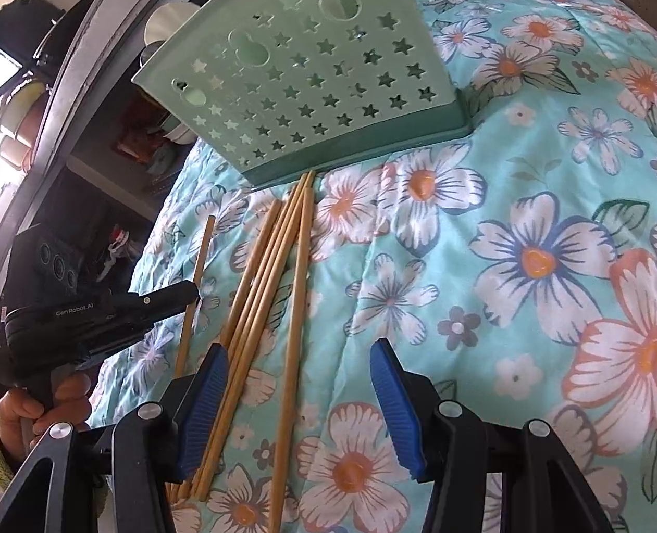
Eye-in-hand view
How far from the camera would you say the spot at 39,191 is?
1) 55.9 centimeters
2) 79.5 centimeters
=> 2
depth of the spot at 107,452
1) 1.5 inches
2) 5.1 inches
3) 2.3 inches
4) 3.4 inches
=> 3
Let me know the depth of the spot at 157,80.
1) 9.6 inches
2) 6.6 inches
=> 2
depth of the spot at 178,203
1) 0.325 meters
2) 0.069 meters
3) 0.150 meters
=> 1
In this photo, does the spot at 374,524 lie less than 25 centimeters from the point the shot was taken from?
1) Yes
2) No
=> 1
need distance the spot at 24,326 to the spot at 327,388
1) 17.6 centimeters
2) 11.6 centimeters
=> 1
